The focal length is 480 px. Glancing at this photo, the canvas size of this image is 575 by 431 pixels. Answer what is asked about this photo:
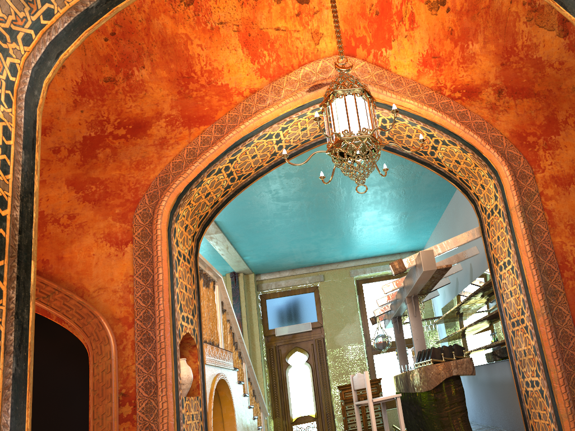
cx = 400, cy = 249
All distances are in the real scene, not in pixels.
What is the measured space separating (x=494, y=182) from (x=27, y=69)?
4.30 metres

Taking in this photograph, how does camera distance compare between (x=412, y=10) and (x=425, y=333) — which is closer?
(x=412, y=10)

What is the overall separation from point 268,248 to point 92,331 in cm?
627

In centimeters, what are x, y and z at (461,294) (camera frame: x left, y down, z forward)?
(-121, 90, 964)

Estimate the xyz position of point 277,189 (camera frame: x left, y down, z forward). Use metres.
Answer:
(2.05, -0.98, 7.75)

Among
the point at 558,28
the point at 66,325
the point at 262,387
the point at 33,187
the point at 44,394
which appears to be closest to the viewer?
the point at 33,187

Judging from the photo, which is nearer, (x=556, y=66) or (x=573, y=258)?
(x=573, y=258)

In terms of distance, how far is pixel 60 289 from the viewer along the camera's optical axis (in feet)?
14.6

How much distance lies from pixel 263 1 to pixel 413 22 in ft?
5.31

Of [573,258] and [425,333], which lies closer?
[573,258]

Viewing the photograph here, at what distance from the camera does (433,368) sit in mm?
5920

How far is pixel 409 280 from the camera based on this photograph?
6938 mm

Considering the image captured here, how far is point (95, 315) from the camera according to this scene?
441 cm

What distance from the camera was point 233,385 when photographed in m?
6.86

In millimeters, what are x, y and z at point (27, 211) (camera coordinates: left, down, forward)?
(1996, -201, 2537)

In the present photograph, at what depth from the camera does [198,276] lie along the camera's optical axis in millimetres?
5727

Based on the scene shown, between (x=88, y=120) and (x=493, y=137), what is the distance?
14.2ft

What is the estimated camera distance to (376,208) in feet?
30.9

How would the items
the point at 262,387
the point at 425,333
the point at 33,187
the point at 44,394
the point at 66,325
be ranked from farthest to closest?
the point at 425,333 > the point at 262,387 > the point at 44,394 > the point at 66,325 > the point at 33,187

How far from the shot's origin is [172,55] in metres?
5.01

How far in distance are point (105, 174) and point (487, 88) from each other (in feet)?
13.9

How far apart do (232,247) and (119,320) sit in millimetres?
5577

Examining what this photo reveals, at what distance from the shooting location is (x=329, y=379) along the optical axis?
1214 centimetres
